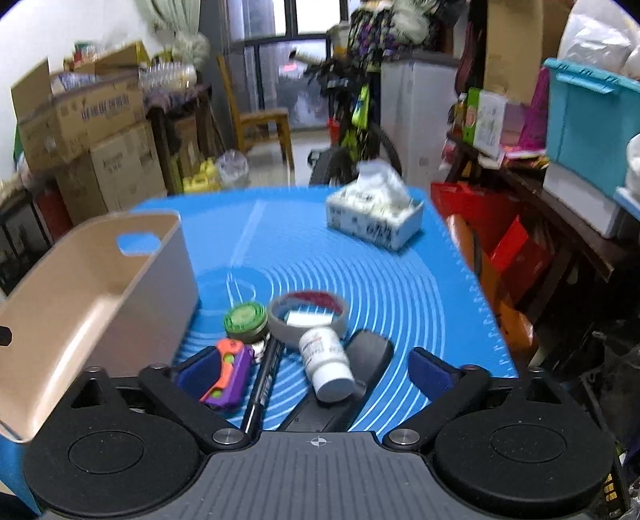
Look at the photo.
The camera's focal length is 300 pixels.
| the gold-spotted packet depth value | no gold-spotted packet in view |
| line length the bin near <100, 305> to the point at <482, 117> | 45.4 in |
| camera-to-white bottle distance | 9.4 in |
